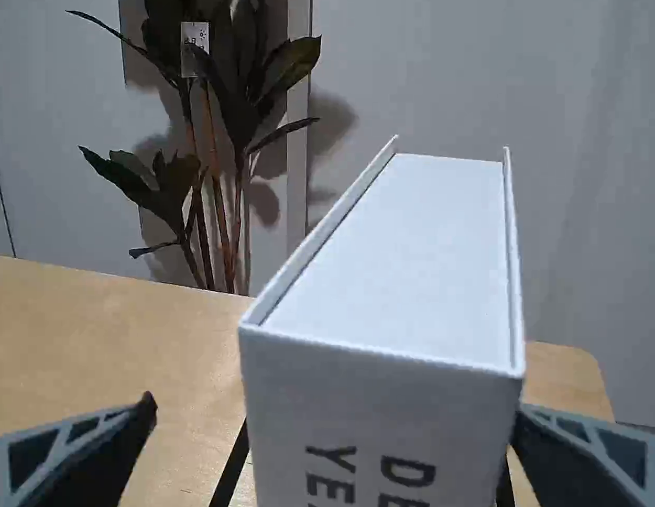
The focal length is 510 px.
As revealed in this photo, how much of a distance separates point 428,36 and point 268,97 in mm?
474

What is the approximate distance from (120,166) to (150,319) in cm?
85.5

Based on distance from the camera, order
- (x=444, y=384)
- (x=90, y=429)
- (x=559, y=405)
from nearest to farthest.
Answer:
(x=444, y=384) → (x=90, y=429) → (x=559, y=405)

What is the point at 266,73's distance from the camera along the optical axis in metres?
1.280

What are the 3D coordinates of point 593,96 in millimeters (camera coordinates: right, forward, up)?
(705, 1295, 421)

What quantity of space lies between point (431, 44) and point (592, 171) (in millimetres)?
542

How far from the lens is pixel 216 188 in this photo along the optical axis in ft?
4.423

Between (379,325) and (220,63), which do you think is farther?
(220,63)

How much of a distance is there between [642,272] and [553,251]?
0.928 feet

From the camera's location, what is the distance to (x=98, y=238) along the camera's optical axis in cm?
192.9

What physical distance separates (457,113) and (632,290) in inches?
26.66

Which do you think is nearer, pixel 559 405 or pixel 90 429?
pixel 90 429

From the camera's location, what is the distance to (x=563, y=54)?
1.284m

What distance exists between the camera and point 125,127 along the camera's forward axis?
1494 mm

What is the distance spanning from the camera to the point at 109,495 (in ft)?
0.305

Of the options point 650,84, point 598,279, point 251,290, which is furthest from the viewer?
point 251,290

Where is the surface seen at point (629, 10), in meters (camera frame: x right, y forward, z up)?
(0.677, 1.060, 0.550)

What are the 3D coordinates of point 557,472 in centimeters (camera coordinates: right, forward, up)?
(4.3, 9.1, -4.1)

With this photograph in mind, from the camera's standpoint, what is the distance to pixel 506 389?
0.069 m

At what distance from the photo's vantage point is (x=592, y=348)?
1.381 meters

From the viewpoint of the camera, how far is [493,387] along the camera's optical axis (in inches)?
2.74

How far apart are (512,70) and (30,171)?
1740 mm
